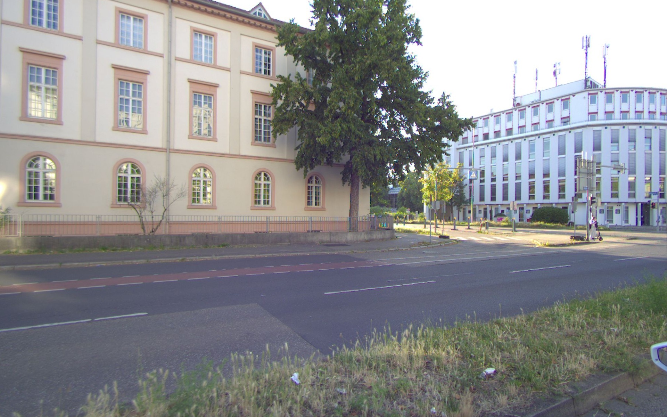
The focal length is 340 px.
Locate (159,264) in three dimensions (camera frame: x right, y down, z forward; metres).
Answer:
(-5.44, 1.59, 10.56)

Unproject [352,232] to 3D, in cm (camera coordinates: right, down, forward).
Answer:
(91, 116, 1940)

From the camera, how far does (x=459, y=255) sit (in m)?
12.9

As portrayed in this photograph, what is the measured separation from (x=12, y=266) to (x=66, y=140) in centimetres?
870

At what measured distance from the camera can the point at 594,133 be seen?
54.6m

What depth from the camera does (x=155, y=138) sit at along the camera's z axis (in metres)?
18.3

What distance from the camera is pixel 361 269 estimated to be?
31.0 ft

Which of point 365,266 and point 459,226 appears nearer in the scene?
point 365,266

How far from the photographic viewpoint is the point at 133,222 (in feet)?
58.0

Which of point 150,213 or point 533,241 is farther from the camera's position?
point 533,241

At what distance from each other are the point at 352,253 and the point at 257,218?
28.9ft

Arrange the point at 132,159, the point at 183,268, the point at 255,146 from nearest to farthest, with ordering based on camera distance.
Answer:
the point at 183,268
the point at 132,159
the point at 255,146

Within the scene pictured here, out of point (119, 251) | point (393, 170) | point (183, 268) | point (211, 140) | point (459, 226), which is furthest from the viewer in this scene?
point (459, 226)

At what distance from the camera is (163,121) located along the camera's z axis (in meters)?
18.5

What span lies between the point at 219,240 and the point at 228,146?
6.61 m

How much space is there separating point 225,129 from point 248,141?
57.5 inches

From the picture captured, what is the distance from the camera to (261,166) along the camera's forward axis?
2105 cm

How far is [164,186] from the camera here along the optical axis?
724 inches

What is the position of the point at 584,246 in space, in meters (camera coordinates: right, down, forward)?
(12.73, 1.72, 17.51)

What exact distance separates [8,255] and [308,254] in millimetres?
10006

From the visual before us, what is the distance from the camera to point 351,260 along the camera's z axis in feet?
37.7

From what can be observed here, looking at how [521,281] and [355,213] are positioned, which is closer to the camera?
[521,281]

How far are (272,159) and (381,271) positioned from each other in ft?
46.1
